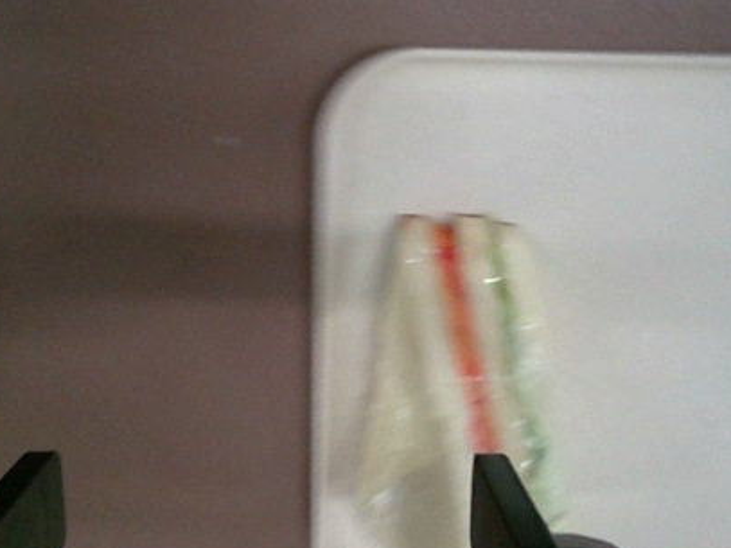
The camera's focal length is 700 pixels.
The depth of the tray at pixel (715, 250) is 0.293 m.
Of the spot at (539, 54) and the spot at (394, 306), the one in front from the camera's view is the spot at (539, 54).
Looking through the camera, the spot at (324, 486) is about 0.327 m away.
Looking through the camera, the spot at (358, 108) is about 0.253 m away.
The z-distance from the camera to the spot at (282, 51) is 0.245 m.
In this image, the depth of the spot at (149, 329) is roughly 0.291 m.
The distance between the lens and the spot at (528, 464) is 0.269 m.
